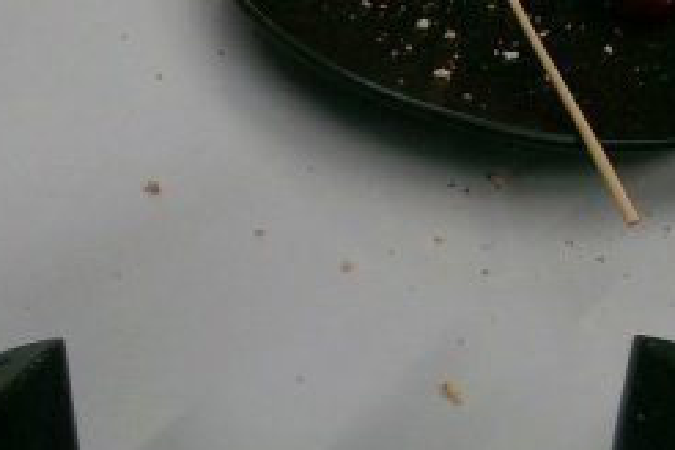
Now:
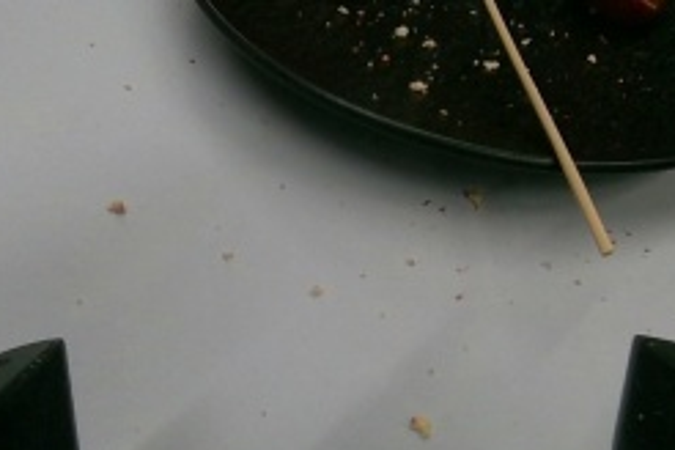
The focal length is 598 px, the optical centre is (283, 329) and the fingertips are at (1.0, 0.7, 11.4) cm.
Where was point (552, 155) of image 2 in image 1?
[577, 136]
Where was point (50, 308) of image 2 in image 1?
[88, 281]
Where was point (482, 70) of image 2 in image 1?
[502, 60]
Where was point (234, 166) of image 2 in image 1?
[264, 149]
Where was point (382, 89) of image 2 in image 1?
[406, 75]
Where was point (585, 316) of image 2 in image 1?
[608, 291]
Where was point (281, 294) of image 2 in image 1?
[312, 269]
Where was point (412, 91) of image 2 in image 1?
[436, 77]
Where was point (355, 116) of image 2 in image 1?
[382, 97]
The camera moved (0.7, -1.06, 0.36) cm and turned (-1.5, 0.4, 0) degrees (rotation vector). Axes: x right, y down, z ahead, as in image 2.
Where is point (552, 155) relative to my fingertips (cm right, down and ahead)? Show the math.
In image 1: (577, 136)
Lens distortion: small
Without the rotation = (577, 136) rotated by (1.5, -0.4, 0) degrees = (574, 119)
Disparity in y = 119 − 155 = -36 px
Pixels from centre = 119 − 329 = -210 px
Depth = (focal length × move down − pixels from centre × move ahead) ÷ disparity = (598 × (-1.06) − (-210) × 0.36) ÷ (-36) = (-633.88 − (-75.6)) ÷ (-36) = -558.28 ÷ (-36) = 15.5 cm
Right of the camera = (x − centre x) × depth ÷ focal length = (552 − 283) × 15.5 ÷ 598 = 7.0 cm
Down from the camera = (y − centre y) × depth ÷ focal length = (155 − 329) × 15.5 ÷ 598 = -4.5 cm
From the fingertips = (right, down, depth) − fingertips = (7.0, -4.5, 15.5) − (1.0, 0.7, 11.4) = (6.0, -5.2, 4.1) cm
Between the fingers? no
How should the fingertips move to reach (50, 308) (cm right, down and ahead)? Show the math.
In image 1: (88, 281)
Lens distortion: small
Without the rotation = (88, 281) rotated by (1.5, -0.4, 0) degrees = (83, 265)
Disparity in y = 265 − 308 = -43 px
Pixels from centre = 265 − 329 = -64 px
Depth = (focal length × move down − pixels from centre × move ahead) ÷ disparity = (598 × (-1.06) − (-64) × 0.36) ÷ (-43) = (-633.88 − (-23.04)) ÷ (-43) = -610.84 ÷ (-43) = 14.2 cm
Right of the camera = (x − centre x) × depth ÷ focal length = (50 − 283) × 14.2 ÷ 598 = -5.5 cm
Down from the camera = (y − centre y) × depth ÷ focal length = (308 − 329) × 14.2 ÷ 598 = -0.5 cm
From the fingertips = (right, down, depth) − fingertips = (-5.5, -0.5, 14.2) − (1.0, 0.7, 11.4) = (-6.5, -1.2, 2.8) cm
Between the fingers? no
